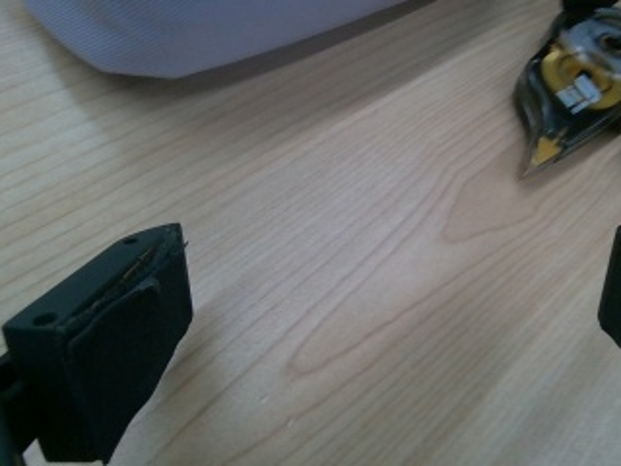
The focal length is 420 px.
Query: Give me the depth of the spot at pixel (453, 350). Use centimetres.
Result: 10.8
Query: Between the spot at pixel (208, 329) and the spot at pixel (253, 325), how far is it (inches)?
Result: 0.4
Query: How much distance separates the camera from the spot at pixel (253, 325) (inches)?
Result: 4.3
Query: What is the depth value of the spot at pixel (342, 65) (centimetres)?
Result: 15.9
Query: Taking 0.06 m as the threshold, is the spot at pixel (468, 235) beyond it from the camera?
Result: yes
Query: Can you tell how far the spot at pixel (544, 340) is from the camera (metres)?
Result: 0.110
